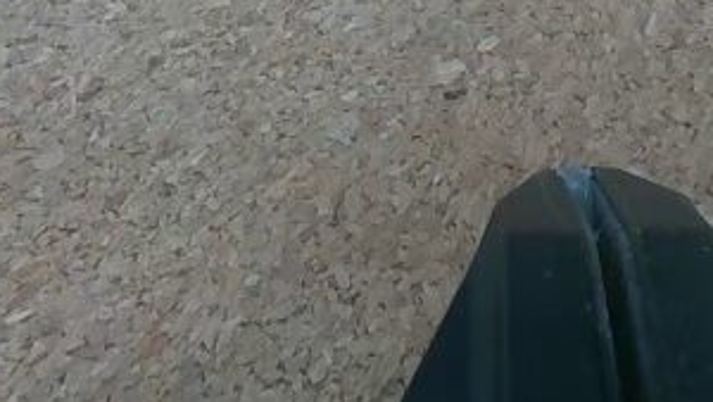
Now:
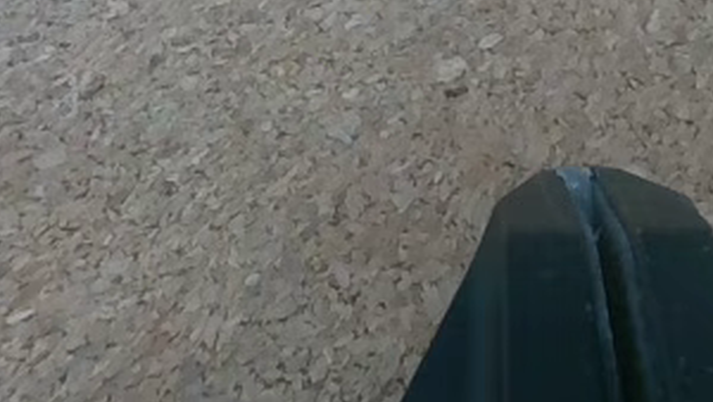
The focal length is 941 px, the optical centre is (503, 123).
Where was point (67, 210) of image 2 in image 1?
[66, 211]
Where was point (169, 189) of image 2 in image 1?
[168, 190]
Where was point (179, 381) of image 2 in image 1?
[178, 382]
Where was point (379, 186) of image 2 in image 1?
[378, 187]
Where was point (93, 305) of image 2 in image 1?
[92, 306]
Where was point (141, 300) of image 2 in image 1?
[140, 301]
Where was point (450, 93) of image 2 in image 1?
[449, 96]
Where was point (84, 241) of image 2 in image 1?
[82, 242]
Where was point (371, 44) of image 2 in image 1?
[370, 46]
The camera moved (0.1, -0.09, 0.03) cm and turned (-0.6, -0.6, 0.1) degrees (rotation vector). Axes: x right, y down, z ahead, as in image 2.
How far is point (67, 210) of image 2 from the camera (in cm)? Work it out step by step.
Same point in image 1: (66, 211)
Lens distortion: small
With the camera's turn undone = (66, 211) rotated by (0.6, 0.6, -0.1) degrees = (78, 201)
Shift in x = 78 - 67 = 11 px
Pixels from centre = 78 - 503 = -425 px
Depth = (focal length * move right - pixels from centre * move ahead) / shift = (941 * 0.1 - (-425) * 0.03) / 11 = (94.1 - (-12.75)) / 11 = 106.85 / 11 = 9.7 cm
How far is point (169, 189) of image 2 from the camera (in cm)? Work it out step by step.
Same point in image 1: (168, 190)
Lens distortion: small
With the camera's turn undone = (168, 190) rotated by (0.6, 0.6, -0.1) degrees = (179, 180)
Shift in x = 179 - 169 = 10 px
Pixels from centre = 179 - 503 = -324 px
Depth = (focal length * move right - pixels from centre * move ahead) / shift = (941 * 0.1 - (-324) * 0.03) / 10 = (94.1 - (-9.72)) / 10 = 103.82 / 10 = 10.4 cm
